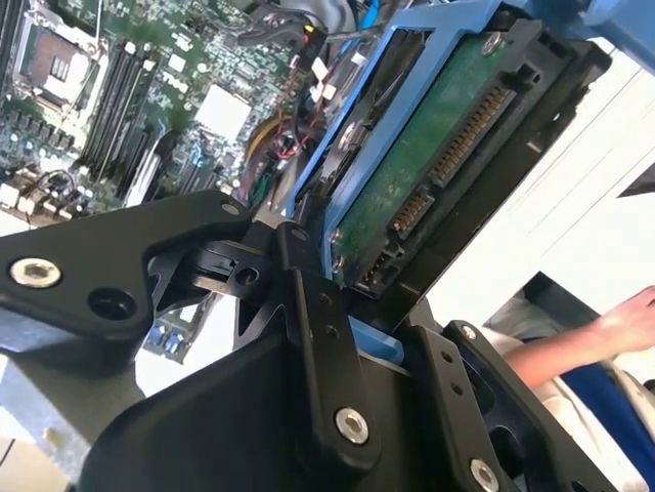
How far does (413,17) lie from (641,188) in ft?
1.83

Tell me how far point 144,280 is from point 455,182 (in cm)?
7.1

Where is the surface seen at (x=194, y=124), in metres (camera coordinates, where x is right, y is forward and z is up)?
(-0.144, 0.444, 0.131)

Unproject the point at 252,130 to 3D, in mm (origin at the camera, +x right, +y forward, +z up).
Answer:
(-81, 448, 125)

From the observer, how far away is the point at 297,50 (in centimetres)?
41.3

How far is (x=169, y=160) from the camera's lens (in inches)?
18.18

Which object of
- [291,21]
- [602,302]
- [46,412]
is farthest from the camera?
[602,302]

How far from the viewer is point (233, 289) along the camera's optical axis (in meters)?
0.11

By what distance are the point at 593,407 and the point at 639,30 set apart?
1.03 metres

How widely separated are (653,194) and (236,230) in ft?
2.20

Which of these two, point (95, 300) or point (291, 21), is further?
point (291, 21)

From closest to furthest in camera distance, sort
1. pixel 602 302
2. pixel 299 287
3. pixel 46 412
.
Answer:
1. pixel 46 412
2. pixel 299 287
3. pixel 602 302

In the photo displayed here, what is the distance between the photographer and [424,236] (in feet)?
0.34

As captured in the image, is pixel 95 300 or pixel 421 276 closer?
pixel 95 300

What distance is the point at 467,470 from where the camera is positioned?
0.07 m

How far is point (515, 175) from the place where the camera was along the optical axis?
9.3 centimetres

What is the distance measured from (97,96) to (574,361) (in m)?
0.92

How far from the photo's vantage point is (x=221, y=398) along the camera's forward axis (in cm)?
6.8

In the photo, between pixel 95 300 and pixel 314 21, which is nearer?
pixel 95 300

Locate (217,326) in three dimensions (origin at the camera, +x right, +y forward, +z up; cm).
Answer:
(-10.4, 39.0, -7.9)

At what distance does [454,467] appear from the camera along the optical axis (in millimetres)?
71

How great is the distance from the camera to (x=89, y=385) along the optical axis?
0.06 metres

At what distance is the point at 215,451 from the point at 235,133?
0.42 m
